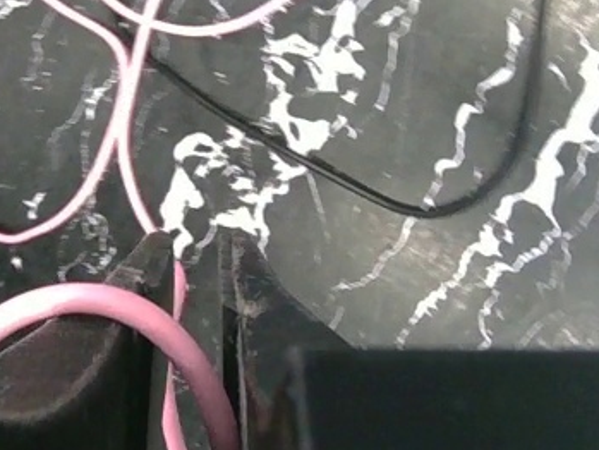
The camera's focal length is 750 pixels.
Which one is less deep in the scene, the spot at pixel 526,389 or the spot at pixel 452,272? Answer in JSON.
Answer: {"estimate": "spot at pixel 526,389"}
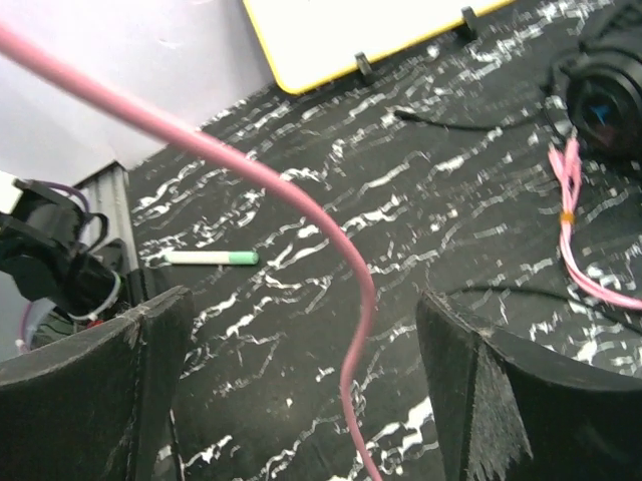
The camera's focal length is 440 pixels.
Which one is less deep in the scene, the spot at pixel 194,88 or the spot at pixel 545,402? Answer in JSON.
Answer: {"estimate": "spot at pixel 545,402"}
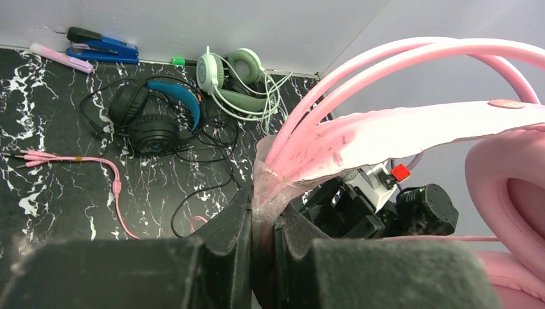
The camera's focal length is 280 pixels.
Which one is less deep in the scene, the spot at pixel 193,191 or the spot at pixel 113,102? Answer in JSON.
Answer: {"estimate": "spot at pixel 113,102"}
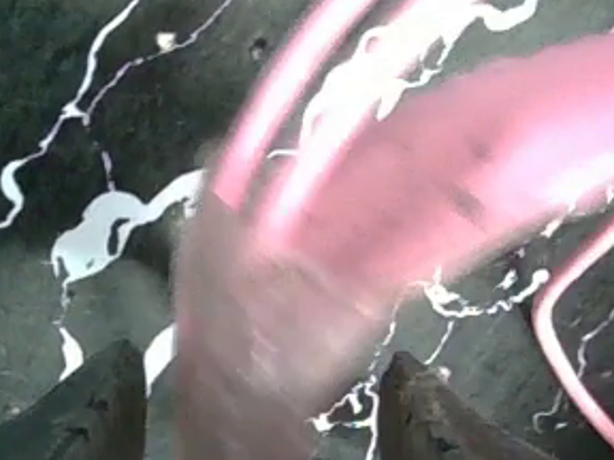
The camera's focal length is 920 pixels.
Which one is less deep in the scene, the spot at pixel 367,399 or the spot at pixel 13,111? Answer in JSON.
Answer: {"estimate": "spot at pixel 13,111"}
